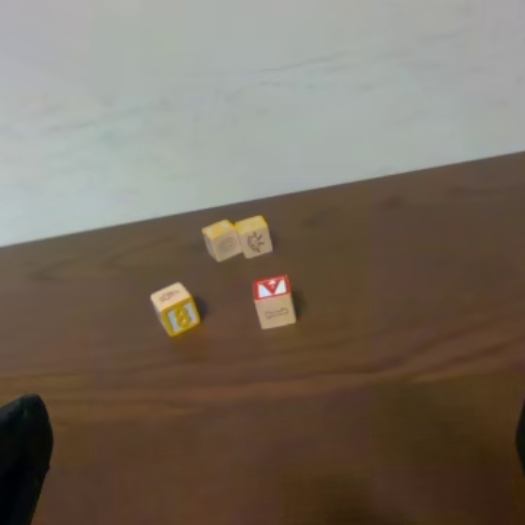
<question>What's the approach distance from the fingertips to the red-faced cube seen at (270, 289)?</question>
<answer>26 cm more.</answer>
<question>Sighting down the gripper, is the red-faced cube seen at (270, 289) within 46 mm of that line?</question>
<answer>No.</answer>
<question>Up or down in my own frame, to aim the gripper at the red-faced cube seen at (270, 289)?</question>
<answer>Go down.</answer>
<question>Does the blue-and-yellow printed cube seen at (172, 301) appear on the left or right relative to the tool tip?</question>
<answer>Left, judging by the image.</answer>
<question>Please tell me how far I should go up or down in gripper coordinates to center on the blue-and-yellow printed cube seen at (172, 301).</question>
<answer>Go 12 cm down.</answer>
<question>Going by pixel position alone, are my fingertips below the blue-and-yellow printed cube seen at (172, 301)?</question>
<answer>Yes.</answer>
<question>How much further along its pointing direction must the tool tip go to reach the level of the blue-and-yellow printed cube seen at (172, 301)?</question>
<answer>Close to 27 cm.</answer>
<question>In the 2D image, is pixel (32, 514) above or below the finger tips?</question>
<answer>Pixel (32, 514) appears below the finger tips in the 2D image.</answer>
